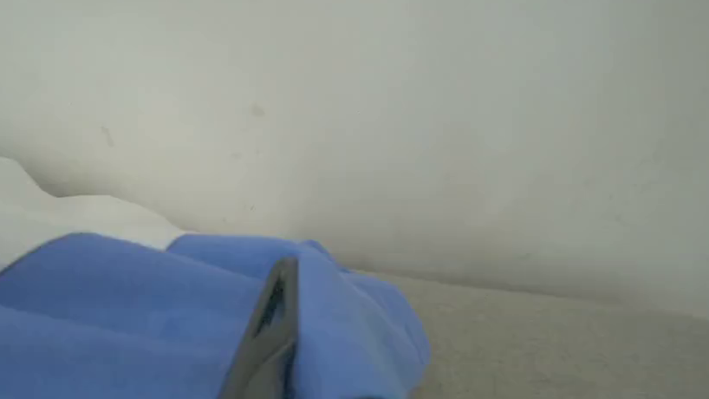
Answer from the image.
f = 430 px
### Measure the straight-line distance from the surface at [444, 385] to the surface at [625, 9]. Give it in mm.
The distance is about 238 millimetres.

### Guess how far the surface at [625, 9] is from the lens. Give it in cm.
The depth is 26.4 centimetres.

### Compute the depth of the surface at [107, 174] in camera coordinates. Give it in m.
Around 0.367 metres.

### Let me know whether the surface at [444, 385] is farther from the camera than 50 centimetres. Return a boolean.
False

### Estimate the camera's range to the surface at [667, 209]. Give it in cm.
Roughly 39.7 centimetres from the viewpoint.

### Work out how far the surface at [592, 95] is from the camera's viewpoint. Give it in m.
Its depth is about 0.308 metres.

